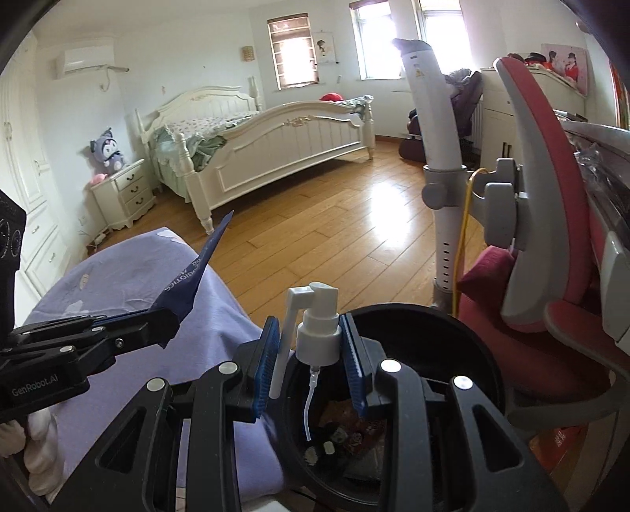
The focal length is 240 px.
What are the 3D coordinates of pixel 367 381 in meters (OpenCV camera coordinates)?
(0.019, 0.040, 0.073)

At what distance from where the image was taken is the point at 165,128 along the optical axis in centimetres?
230.3

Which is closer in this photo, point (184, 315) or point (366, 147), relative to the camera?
point (184, 315)

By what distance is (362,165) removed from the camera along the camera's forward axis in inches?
85.60

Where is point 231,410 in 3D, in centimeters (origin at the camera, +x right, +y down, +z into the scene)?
(-2.4, 4.6, 6.3)

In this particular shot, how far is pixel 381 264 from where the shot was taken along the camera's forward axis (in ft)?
3.43

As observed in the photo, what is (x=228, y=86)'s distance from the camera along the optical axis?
271.0 cm

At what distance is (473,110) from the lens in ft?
5.34

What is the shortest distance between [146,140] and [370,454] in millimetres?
3529

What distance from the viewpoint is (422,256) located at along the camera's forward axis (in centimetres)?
104.4

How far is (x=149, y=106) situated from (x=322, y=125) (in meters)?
2.38

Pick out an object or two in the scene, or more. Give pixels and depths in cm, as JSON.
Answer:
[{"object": "white bed", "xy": [276, 134], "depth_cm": 155.5}, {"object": "black bin", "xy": [465, 339], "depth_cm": 26.4}, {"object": "white pole", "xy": [433, 130], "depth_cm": 35.0}, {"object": "purple flowered cloth", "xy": [130, 276], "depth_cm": 27.5}]

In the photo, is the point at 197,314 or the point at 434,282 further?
the point at 434,282

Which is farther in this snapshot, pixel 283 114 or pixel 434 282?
pixel 283 114

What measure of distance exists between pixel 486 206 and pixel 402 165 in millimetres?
2119

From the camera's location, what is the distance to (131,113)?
2.01 metres

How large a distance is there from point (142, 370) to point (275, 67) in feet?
13.63

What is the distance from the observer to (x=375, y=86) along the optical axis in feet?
8.44
